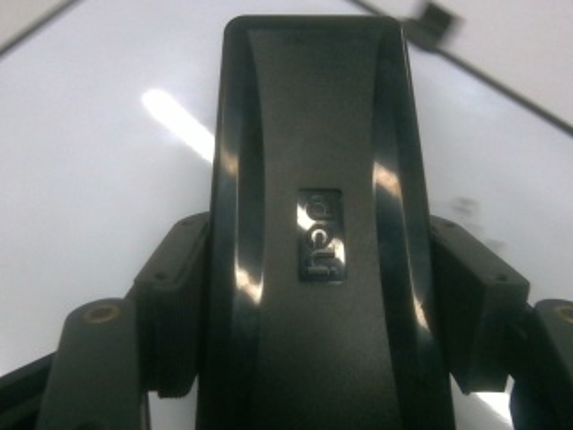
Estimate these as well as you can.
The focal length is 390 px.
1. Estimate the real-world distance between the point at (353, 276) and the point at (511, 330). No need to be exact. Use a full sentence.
The direct distance between the point at (353, 276) and the point at (511, 330) works out to 3 centimetres.
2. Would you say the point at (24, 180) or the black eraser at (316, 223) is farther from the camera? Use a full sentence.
Measured from the camera, the farther of the point at (24, 180) and the black eraser at (316, 223) is the point at (24, 180).
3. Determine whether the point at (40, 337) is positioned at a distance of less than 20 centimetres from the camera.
Yep
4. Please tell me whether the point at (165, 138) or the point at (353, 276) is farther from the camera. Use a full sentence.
Comparing how far the point at (165, 138) and the point at (353, 276) are from the camera, the farther is the point at (165, 138).
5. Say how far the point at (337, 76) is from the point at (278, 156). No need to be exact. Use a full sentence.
The actual distance between the point at (337, 76) and the point at (278, 156) is close to 2 centimetres.
